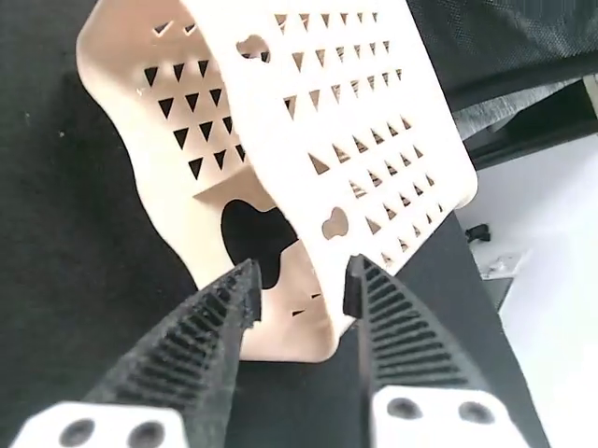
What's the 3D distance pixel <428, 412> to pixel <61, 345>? 13.3 centimetres
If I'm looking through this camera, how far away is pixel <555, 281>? 121.2 centimetres
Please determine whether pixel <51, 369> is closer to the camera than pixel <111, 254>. Yes
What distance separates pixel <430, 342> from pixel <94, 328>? 12.6 centimetres
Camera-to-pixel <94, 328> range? 16.1 centimetres
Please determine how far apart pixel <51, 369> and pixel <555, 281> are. 135.4 centimetres
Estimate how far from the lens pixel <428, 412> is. 7.5 centimetres
